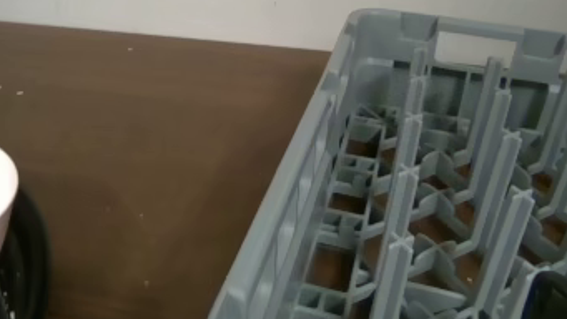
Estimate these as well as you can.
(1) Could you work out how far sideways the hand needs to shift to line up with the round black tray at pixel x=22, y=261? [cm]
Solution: 13.2 to the left
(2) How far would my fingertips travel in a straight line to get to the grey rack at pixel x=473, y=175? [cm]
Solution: 32.4
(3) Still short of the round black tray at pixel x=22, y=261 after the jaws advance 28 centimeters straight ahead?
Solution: no
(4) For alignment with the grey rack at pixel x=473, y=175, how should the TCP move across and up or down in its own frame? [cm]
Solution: 15.1 to the right, 13.5 down
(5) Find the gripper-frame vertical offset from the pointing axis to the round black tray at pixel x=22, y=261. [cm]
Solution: 13.6 down
